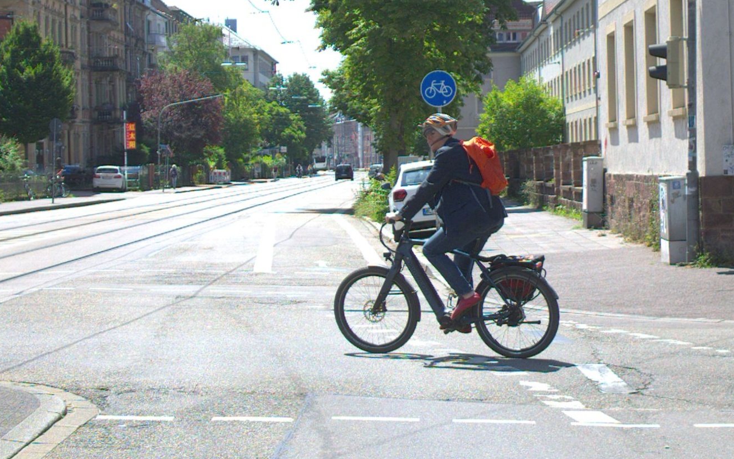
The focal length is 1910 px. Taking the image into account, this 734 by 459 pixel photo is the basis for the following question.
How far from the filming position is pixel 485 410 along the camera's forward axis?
38.6 ft

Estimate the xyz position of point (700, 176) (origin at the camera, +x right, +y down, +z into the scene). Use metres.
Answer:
(4.34, -0.69, 24.79)

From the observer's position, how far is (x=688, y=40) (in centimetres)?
2326

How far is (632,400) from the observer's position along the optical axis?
41.0 feet

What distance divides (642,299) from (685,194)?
128 inches

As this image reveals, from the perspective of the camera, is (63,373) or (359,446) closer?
(359,446)

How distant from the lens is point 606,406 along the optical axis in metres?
12.2

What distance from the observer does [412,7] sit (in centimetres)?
5107

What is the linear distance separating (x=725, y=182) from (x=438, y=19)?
27.9m

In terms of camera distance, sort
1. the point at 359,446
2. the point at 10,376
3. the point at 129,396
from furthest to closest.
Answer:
the point at 10,376
the point at 129,396
the point at 359,446

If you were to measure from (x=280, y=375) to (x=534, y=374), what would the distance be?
1784 millimetres

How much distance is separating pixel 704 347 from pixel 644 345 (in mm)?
490

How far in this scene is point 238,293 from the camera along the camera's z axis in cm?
2197

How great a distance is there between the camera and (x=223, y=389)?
12.6 metres

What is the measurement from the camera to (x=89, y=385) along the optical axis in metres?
12.6

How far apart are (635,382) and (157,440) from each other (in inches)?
159

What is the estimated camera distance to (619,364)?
14.3 m

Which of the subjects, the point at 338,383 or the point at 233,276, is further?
the point at 233,276

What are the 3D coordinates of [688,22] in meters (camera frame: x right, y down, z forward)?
(4.36, -2.79, 25.78)

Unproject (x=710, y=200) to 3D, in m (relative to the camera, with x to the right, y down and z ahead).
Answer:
(4.21, -0.35, 23.30)

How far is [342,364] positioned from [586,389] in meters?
2.15

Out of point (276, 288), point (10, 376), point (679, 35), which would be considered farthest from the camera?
point (679, 35)

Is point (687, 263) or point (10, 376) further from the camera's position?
point (687, 263)
